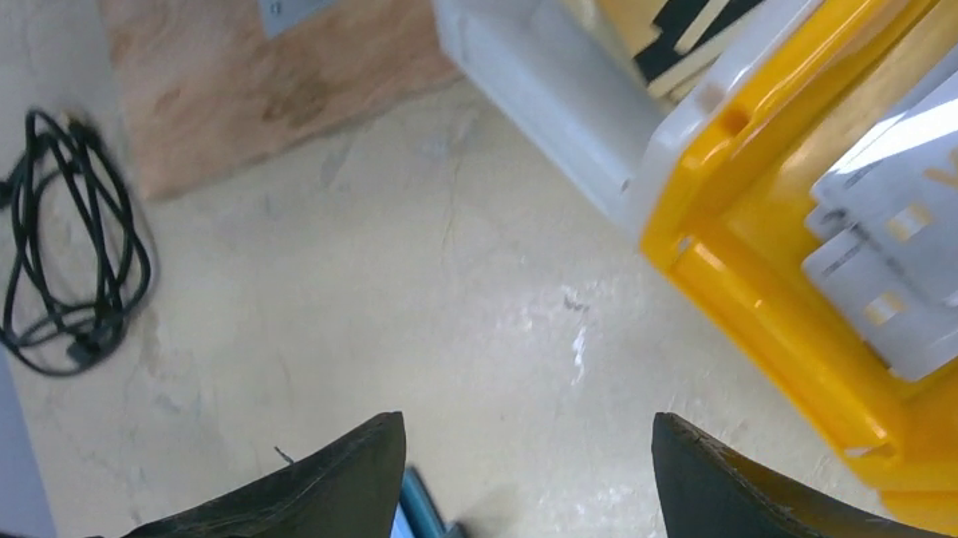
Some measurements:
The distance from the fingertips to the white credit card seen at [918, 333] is 0.144m.
